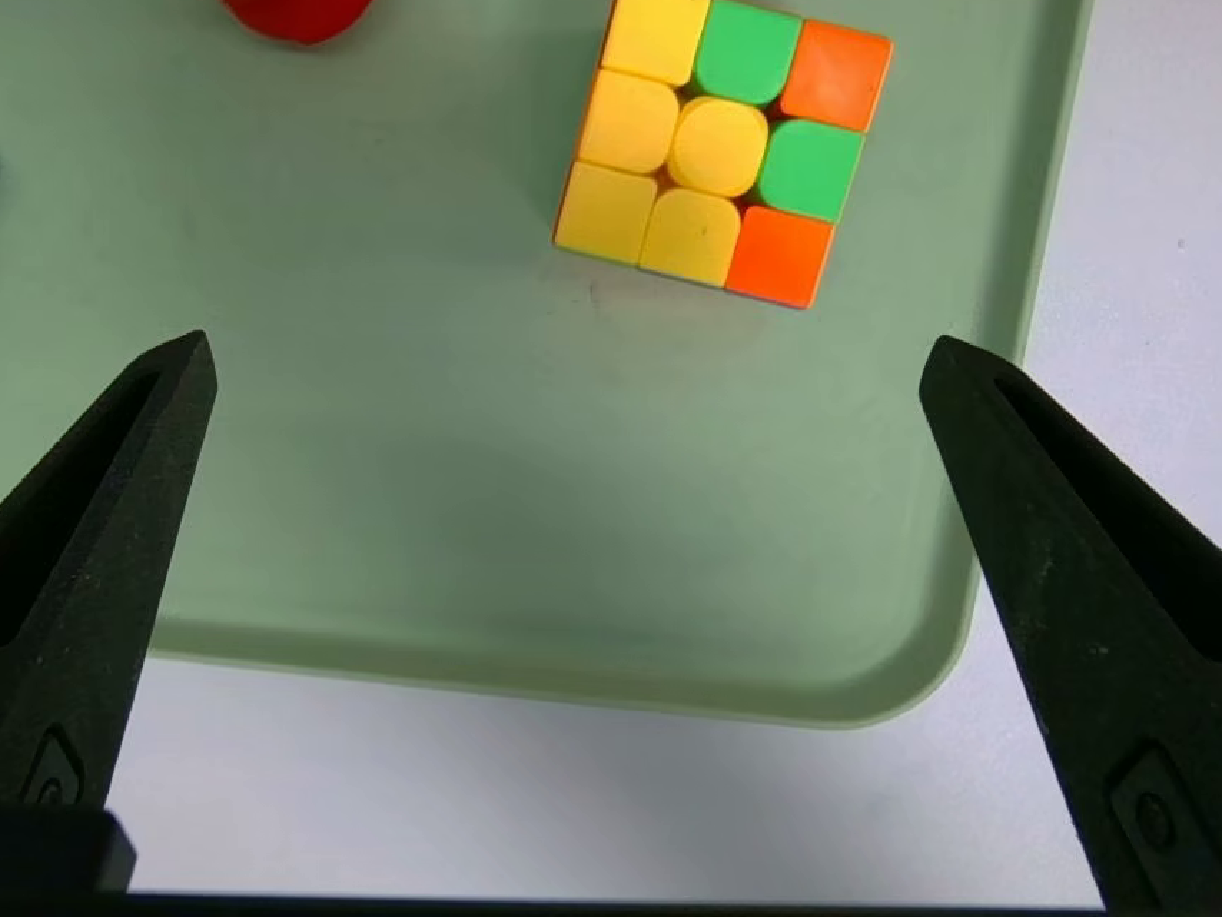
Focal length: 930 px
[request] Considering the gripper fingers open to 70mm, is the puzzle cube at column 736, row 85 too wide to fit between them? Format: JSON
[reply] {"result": false}
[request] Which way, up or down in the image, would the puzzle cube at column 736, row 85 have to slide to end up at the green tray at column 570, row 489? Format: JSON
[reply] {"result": "down"}
